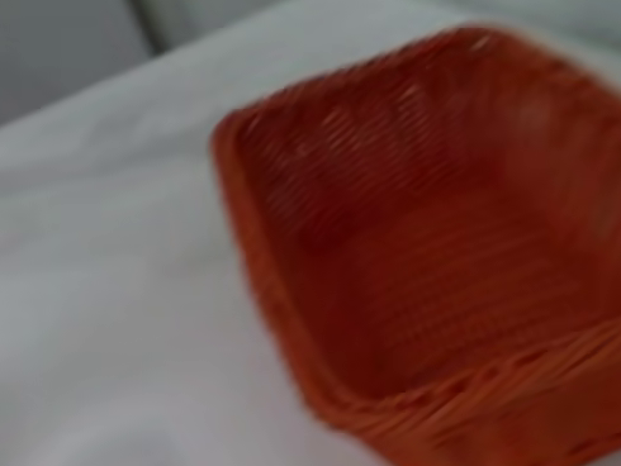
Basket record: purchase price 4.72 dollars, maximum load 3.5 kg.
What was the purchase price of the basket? 4.72 dollars
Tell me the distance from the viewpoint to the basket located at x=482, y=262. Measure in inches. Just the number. 18.1
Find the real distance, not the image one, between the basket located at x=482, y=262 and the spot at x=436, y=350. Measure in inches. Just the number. 2.9
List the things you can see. A reddish-orange woven basket and a white surface, with a blurry grey area behind.
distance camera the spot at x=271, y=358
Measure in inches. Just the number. 17.8
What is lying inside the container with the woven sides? Nothing, it's empty.
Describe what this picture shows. A blurry close view of an empty reddish-orange woven basket resting on a white surface.
